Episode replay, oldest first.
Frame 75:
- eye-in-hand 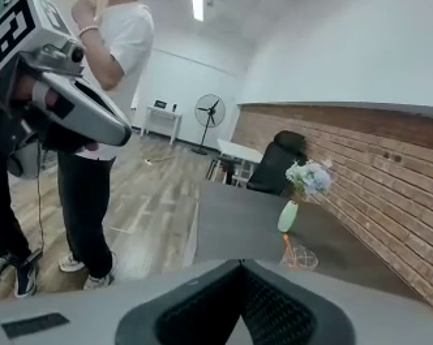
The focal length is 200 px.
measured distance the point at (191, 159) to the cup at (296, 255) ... 3.64 metres
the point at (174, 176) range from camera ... 2.98 metres
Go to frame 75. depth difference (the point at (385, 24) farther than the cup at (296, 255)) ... 0.18 metres
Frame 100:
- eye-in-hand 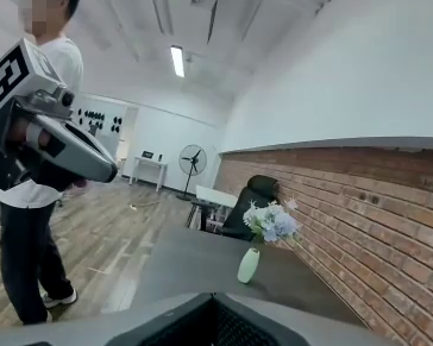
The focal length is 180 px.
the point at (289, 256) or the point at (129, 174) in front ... the point at (289, 256)
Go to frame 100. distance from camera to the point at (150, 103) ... 4.64 metres
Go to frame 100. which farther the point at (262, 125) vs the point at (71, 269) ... the point at (262, 125)
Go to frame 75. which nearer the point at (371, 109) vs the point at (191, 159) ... the point at (371, 109)
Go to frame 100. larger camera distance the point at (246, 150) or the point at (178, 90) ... the point at (178, 90)
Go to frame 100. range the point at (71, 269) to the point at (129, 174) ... 3.83 metres
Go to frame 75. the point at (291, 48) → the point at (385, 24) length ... 1.51 metres
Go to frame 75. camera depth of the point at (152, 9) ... 3.92 metres
